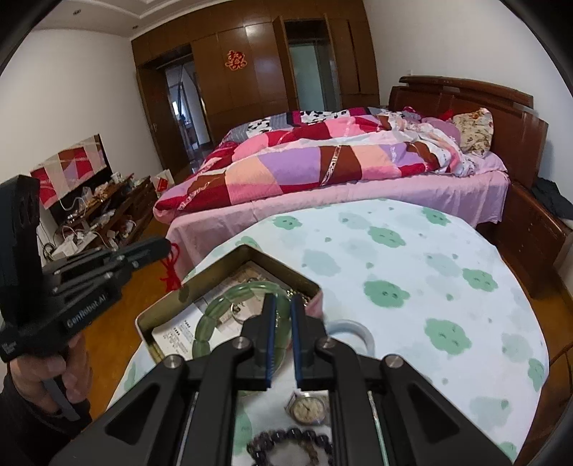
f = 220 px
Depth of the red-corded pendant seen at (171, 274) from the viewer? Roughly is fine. That's 19 centimeters.
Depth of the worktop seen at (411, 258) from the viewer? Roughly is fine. That's 30 centimeters.
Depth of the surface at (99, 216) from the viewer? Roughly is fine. That's 138 centimeters.
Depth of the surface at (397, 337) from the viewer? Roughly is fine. That's 22 centimeters.
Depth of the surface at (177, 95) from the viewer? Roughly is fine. That's 320 centimeters.
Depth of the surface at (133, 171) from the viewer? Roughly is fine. That's 223 centimeters.
